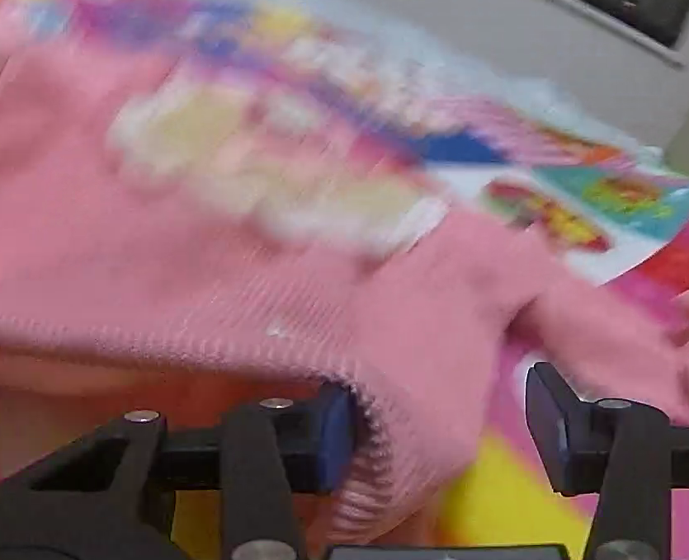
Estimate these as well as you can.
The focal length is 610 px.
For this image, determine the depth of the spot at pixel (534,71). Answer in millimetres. It's about 2098 millimetres away.
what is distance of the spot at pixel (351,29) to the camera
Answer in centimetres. Maybe 100.5 centimetres.
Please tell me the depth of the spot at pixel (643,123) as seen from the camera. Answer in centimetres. 197.7 centimetres, roughly.
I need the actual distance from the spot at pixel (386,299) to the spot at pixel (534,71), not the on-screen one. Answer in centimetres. Close to 207.2 centimetres.
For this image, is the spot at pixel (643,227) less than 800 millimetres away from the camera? Yes.
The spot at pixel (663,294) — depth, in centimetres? Roughly 45.4 centimetres from the viewpoint.
